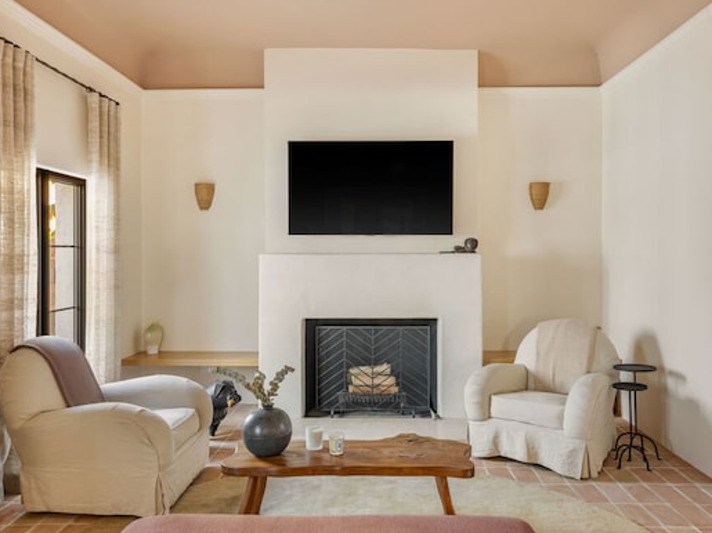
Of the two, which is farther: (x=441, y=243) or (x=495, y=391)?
(x=441, y=243)

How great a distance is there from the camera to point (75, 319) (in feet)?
15.1

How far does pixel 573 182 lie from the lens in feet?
17.9

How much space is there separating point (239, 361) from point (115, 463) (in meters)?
2.15

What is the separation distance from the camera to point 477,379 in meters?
4.11

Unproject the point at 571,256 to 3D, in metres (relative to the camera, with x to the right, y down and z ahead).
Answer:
(1.92, -0.09, 5.45)

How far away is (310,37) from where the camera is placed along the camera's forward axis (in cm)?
499

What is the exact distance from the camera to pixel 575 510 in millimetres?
3204

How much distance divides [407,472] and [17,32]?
3.33m

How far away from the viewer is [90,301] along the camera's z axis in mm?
4612

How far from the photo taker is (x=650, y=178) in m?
4.45

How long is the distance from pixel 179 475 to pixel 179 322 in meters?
2.45

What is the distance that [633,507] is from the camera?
3.25 m

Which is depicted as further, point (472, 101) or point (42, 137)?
point (472, 101)

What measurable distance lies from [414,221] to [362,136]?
845mm

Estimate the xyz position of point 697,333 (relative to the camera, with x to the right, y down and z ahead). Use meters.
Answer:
(2.10, 0.41, 3.76)

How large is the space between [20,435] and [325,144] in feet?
10.1

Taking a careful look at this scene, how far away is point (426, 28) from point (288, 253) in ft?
6.94

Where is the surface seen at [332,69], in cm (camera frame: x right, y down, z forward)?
(-20, -166, 520)

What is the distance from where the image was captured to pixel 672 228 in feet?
13.5

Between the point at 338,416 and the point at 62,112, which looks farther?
the point at 338,416
